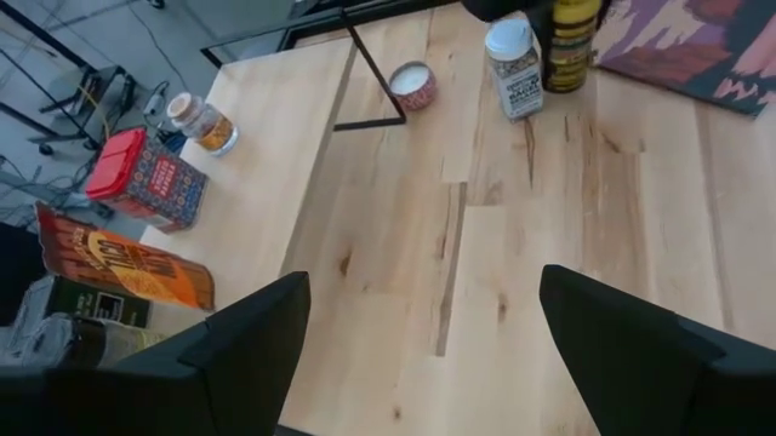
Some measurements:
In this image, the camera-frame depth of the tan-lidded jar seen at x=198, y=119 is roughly fifteen inches.
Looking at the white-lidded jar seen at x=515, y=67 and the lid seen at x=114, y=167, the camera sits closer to the lid.
